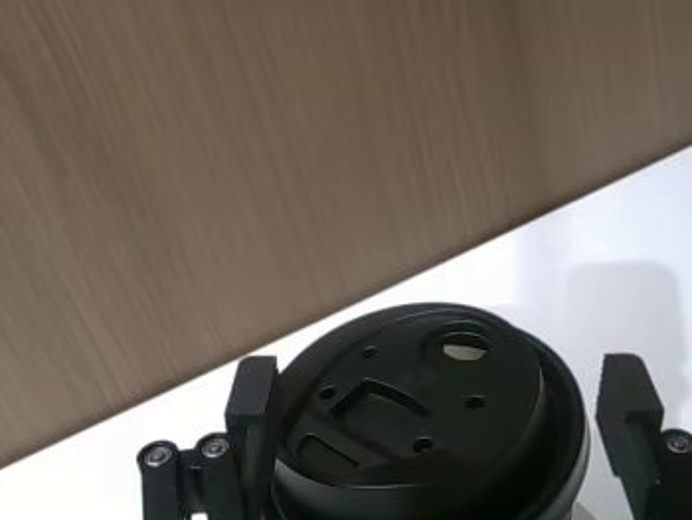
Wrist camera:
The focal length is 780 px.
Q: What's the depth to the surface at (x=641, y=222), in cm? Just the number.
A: 40.4
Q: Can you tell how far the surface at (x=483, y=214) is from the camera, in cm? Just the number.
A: 43.9
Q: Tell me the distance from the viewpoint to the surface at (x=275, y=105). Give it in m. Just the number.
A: 0.366
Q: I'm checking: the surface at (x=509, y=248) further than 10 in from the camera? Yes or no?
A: yes
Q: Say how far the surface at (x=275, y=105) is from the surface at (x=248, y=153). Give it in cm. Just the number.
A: 2.6
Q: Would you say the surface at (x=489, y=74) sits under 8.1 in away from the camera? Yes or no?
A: no
